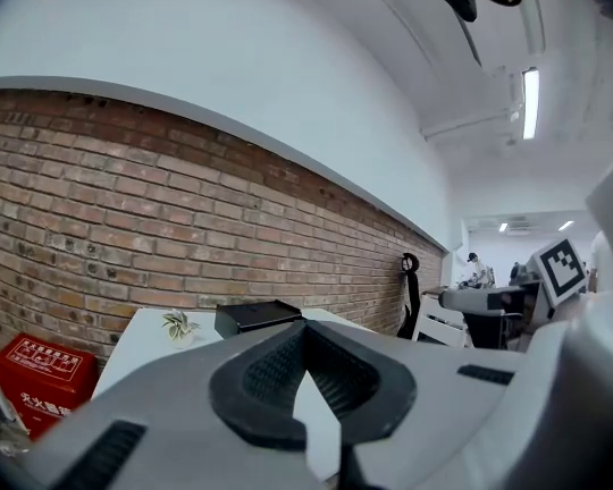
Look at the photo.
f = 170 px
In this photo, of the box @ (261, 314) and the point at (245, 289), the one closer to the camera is the box @ (261, 314).
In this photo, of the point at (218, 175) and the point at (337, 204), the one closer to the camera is the point at (218, 175).
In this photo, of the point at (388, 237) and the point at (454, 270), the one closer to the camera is the point at (388, 237).
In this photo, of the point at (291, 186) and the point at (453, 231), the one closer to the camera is the point at (291, 186).
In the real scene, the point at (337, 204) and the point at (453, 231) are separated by three thousand one hundred fifty-four millimetres, point to point.
